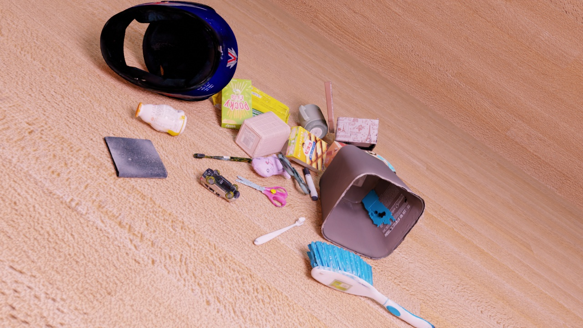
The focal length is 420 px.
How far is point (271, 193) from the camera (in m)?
0.96
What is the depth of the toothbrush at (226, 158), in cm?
100.8
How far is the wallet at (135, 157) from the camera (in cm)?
83.3
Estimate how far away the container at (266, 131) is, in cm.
110.7
